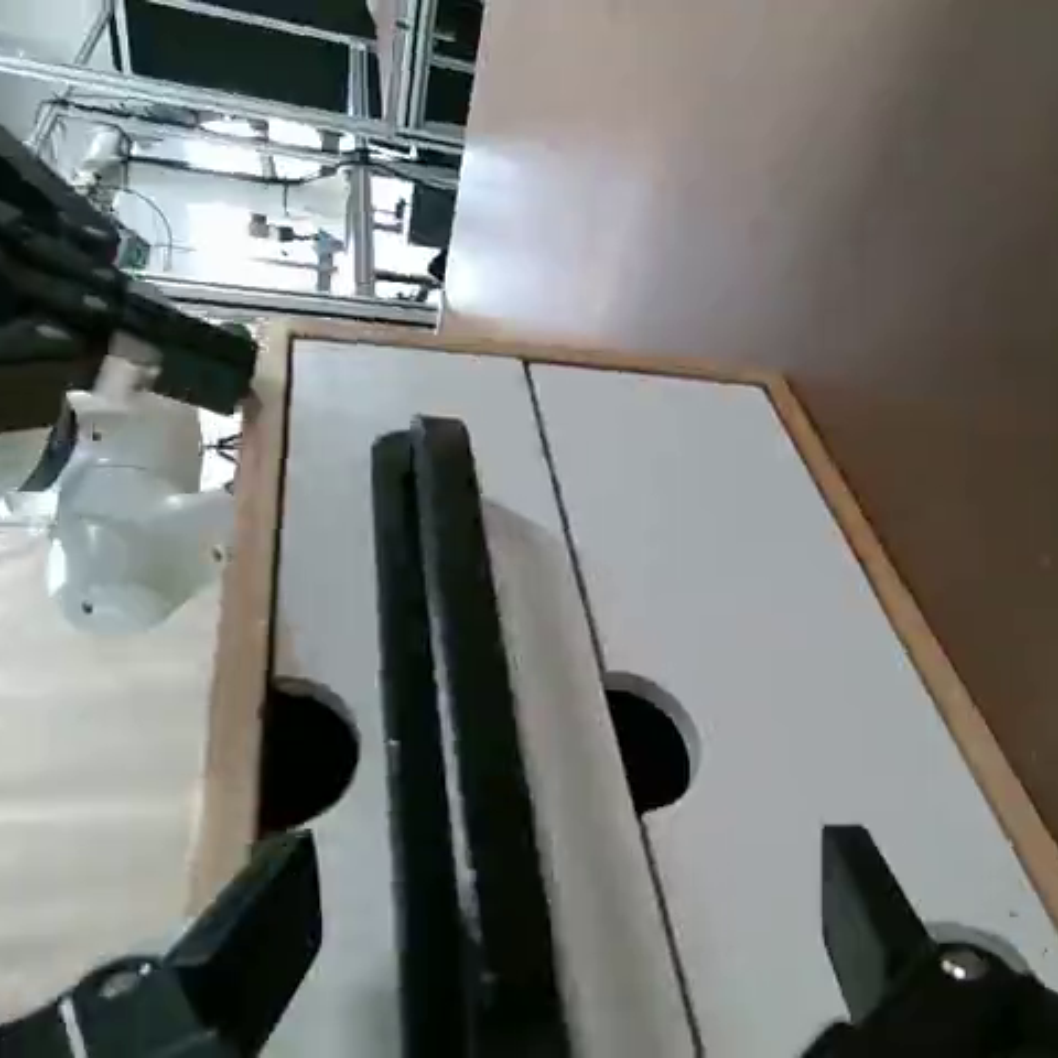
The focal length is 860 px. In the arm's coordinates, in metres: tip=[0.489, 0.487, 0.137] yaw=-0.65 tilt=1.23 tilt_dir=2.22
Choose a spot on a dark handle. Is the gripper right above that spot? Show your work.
Dark handle: pixel (452, 728)
Spot straight below the gripper: (577, 831)
Error right in the picture ≈ -0.015 m
Error up in the picture ≈ 0.018 m
Picture right, in the arm's axes = (cos(yaw), sin(yaw)) = (cos(-0.65), sin(-0.65)) = (0.796, -0.605)
Picture up, in the arm's axes = (-sin(yaw), cos(yaw)) = (0.605, 0.796)
Move = error right × picture right + error up × picture up = -0.015 × (0.796, -0.605) + 0.018 × (0.605, 0.796) = (-0.001, 0.023) m
Goal = tip + move = (0.489, 0.487) + (-0.001, 0.023) = (0.488, 0.510) m
Distance to move = √((-0.001)² + 0.023²) = 0.023 m
Lined up (within 0.02 m)? 0.023 ≥ 0.02, so no
